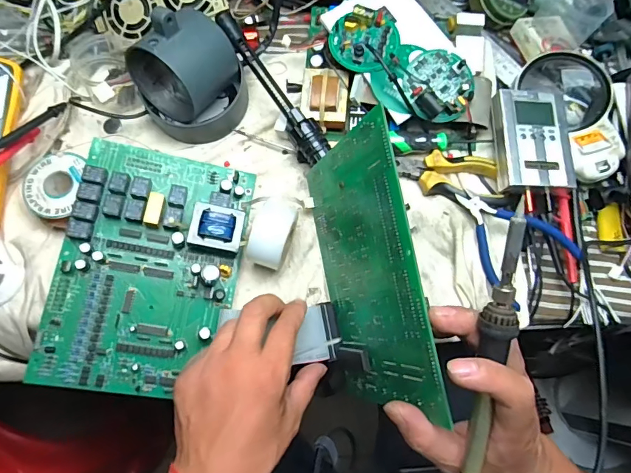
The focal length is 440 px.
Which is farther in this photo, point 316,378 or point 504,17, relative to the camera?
point 504,17

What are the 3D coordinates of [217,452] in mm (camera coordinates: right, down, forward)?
(-66, 146, 295)

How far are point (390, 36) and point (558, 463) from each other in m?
0.406

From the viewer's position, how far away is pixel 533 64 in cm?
47.6

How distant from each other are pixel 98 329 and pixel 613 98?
55.7cm

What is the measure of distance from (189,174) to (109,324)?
0.160 m

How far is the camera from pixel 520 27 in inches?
19.34

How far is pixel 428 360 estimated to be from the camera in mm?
283

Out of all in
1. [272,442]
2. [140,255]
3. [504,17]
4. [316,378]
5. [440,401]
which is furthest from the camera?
[504,17]

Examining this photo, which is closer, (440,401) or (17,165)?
(440,401)

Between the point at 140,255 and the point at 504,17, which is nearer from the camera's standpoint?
the point at 140,255

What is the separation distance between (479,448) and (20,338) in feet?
1.381

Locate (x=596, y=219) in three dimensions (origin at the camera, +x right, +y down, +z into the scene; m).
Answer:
(0.296, -0.018, 0.459)

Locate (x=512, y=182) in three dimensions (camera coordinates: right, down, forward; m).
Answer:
(0.188, -0.051, 0.416)

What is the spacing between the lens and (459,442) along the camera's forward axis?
0.969ft

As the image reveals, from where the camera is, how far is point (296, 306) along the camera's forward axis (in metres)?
0.363

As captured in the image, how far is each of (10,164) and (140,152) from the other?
143 millimetres

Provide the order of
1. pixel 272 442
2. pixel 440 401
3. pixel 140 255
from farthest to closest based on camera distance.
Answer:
pixel 140 255 → pixel 272 442 → pixel 440 401

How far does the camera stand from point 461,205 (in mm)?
427

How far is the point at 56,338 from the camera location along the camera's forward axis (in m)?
0.380

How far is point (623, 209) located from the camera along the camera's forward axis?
0.444m

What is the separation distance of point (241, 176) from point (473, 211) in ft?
0.767

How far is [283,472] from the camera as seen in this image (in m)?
0.517
